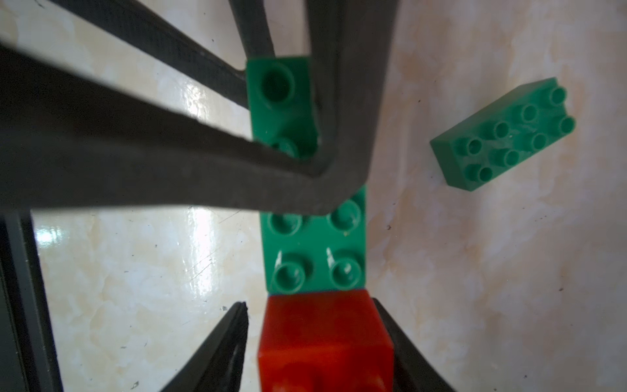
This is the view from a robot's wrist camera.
Is the green brick at <525, 120> positioned less than 7 centimeters from the arm's fingertips?
A. No B. Yes
Answer:
A
